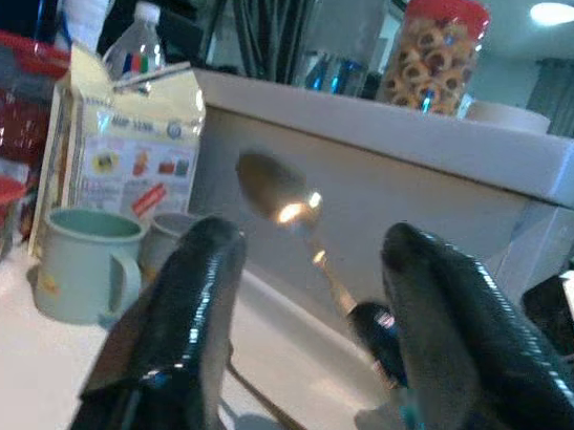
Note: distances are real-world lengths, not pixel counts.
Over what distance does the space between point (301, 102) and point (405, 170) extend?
0.12 metres

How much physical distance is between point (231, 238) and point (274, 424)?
26.1 centimetres

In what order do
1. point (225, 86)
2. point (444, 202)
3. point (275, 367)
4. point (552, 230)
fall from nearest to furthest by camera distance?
point (552, 230)
point (444, 202)
point (275, 367)
point (225, 86)

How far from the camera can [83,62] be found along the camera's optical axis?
404 mm

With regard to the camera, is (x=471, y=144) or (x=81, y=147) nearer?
(x=471, y=144)

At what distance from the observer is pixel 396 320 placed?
9.8cm

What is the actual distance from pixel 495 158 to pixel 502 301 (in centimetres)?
23.8

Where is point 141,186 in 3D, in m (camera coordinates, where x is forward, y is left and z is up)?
(0.448, 0.156, 0.031)

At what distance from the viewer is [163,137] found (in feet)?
1.47

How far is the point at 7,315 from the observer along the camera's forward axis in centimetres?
33.6

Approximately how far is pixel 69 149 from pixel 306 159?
0.757ft

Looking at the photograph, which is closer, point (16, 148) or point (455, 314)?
point (455, 314)

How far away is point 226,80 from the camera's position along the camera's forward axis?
1.548ft

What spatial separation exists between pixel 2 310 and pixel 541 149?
1.349 feet

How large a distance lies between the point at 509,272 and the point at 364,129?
0.15 m

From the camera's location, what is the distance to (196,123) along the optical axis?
0.48 m

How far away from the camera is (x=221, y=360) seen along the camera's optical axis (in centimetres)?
7.3

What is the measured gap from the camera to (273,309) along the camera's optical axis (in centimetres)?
43.8

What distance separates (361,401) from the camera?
0.36m

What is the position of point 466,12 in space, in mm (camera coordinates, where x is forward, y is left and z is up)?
(416, -176, 200)

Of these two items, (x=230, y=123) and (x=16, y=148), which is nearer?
(x=16, y=148)

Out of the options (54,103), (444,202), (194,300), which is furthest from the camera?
(54,103)

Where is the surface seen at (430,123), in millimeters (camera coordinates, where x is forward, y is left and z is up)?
(309, -104, 67)
